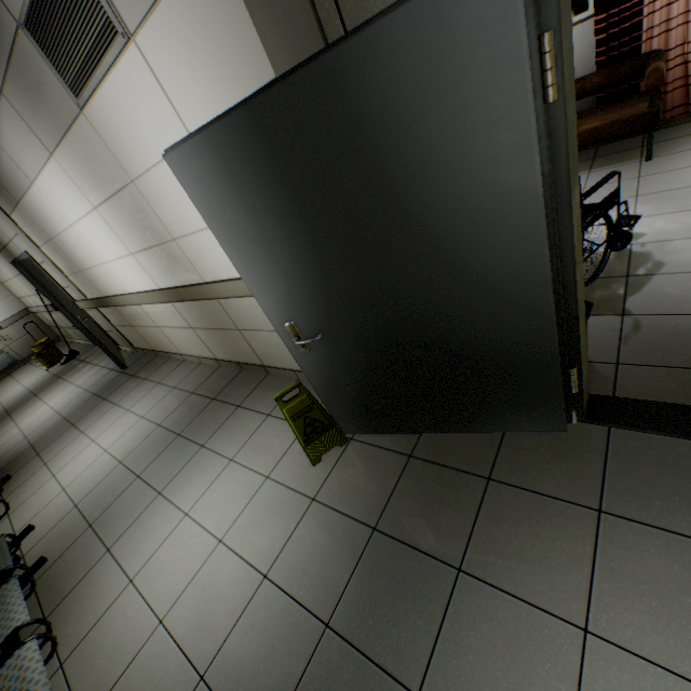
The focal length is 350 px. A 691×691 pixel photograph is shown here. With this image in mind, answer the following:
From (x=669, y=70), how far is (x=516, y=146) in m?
5.04

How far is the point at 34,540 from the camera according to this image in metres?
3.22

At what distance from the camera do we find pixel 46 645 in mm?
2277

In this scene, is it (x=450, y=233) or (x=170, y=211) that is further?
(x=170, y=211)

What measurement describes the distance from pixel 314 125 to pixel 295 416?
67.8 inches

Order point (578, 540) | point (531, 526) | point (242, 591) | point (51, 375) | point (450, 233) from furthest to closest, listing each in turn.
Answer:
point (51, 375), point (242, 591), point (531, 526), point (578, 540), point (450, 233)

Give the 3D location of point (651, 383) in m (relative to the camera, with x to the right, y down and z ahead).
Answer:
(1.75, 0.22, 1.97)

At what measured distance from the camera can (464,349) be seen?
1762mm

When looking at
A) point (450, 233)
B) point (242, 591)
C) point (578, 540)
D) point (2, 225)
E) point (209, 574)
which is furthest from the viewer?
point (2, 225)

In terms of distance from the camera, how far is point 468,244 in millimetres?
1413

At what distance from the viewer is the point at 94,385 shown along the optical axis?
231 inches

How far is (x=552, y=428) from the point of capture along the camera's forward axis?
6.38ft

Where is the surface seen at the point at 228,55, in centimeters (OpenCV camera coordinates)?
(-54, -135, 161)

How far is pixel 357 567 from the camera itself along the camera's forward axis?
1855 millimetres

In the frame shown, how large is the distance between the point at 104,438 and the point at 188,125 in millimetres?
3854

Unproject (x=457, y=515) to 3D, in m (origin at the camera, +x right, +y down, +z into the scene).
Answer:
(0.60, 0.91, 1.85)

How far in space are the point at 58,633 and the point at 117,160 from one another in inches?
132

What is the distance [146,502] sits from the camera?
117 inches

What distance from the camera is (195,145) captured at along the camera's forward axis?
1470mm

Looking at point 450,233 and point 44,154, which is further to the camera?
point 44,154

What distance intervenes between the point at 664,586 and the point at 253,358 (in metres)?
3.45

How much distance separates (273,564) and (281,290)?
1.62 metres

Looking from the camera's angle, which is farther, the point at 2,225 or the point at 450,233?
the point at 2,225
